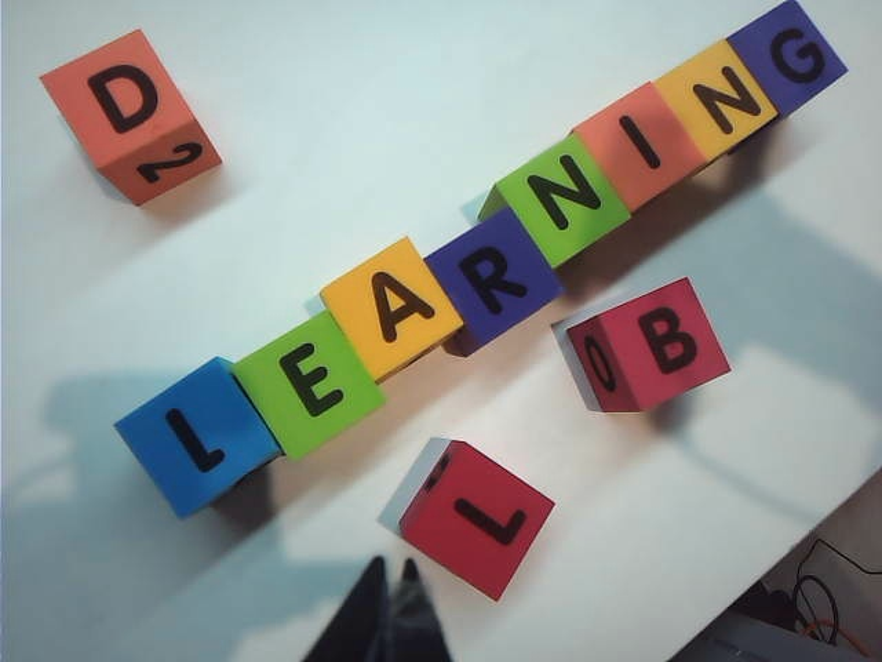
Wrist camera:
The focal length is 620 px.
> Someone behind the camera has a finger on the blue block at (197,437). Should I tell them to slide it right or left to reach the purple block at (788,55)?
right
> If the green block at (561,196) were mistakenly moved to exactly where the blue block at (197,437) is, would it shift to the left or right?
left
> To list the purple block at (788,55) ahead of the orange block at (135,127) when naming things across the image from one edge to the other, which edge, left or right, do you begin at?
right
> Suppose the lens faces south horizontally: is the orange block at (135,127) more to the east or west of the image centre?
east
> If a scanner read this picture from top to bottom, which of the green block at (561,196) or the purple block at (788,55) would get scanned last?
the green block
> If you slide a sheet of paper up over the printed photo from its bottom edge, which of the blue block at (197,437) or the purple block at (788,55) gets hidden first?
the blue block
